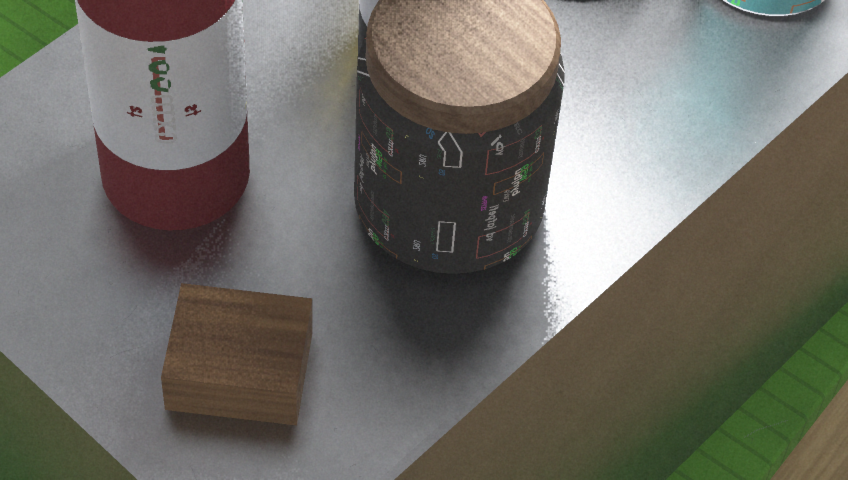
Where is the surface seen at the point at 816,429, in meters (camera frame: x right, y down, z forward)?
(0.368, 0.178, 1.936)

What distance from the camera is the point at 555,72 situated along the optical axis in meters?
0.744

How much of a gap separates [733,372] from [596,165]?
0.816ft

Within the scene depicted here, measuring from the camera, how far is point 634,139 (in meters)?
0.853

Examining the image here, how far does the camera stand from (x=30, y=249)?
0.809 meters

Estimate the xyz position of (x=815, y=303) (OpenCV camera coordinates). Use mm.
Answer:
(209, 34, 1100)

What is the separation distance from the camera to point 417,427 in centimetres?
77.1

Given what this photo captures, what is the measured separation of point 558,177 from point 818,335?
0.354 m

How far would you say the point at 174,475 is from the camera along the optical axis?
29.73 inches

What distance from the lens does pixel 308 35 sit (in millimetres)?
878

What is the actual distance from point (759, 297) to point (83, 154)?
1.143 feet

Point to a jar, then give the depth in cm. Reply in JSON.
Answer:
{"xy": [456, 128], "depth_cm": 73.4}

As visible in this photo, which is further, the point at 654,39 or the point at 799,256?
the point at 799,256

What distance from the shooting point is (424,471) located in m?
0.779

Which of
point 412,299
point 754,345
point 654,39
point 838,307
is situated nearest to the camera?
point 412,299

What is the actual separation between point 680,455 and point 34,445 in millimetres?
385

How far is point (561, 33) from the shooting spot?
0.884 meters

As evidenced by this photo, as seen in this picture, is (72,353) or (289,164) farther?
(289,164)
